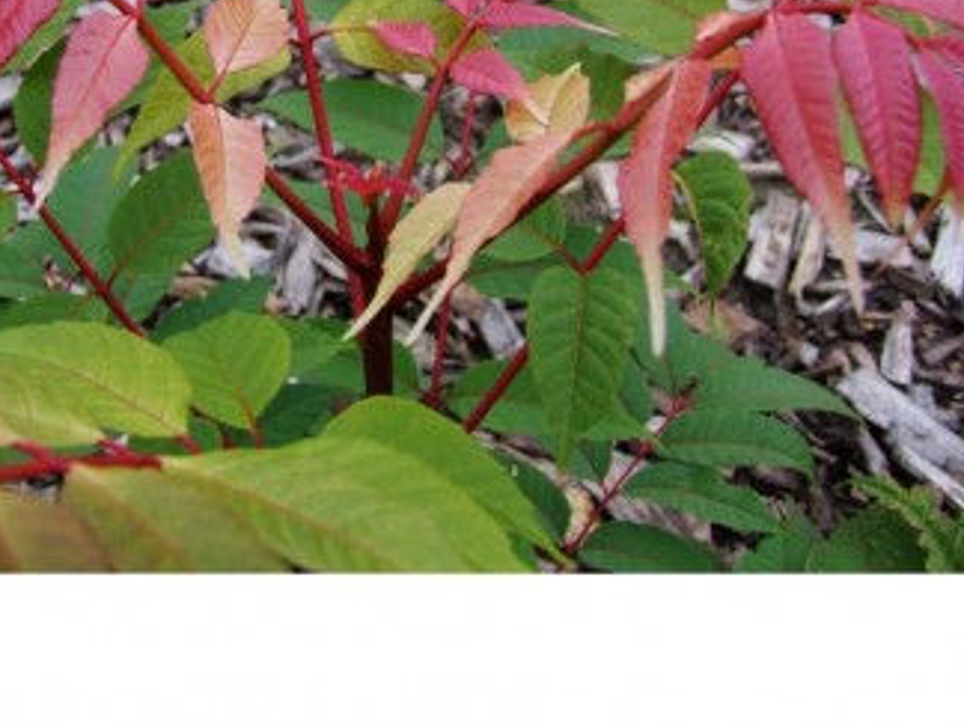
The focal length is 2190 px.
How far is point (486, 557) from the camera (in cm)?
63.1
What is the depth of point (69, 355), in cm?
71.6
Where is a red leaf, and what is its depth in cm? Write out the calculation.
Position in the image: (659, 174)
Edge pixels: (656, 349), (685, 58)
Size in the image = sqrt((685 - 656)^2 + (349 - 58)^2) = 292 px
True size: about 8.7 cm
Depth = focal length * true size / size in the image = 2190 * 8.7 / 292 = 65.2 cm
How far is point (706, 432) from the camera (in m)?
0.939
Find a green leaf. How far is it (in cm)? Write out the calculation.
Position in the image: (355, 507)
Edge pixels: (168, 462), (522, 563)
Size in the image = sqrt((522 - 168)^2 + (563 - 462)^2) = 368 px
True size: about 10.4 cm
Depth = focal length * true size / size in the image = 2190 * 10.4 / 368 = 61.9 cm
